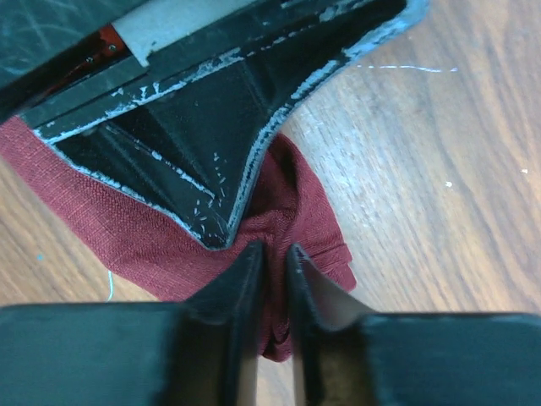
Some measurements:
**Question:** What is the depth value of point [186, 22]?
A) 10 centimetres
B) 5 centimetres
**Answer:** B) 5 centimetres

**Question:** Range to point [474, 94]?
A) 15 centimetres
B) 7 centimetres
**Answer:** A) 15 centimetres

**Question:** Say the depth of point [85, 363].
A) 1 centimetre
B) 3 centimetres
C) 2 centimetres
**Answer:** B) 3 centimetres

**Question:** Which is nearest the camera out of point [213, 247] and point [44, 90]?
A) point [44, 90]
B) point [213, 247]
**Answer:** A) point [44, 90]

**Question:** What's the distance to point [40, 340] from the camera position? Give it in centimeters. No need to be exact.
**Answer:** 3 centimetres

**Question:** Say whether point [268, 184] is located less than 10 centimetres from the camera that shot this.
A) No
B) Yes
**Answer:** A) No

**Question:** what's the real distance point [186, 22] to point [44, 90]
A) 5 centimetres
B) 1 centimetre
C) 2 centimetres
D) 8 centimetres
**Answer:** A) 5 centimetres

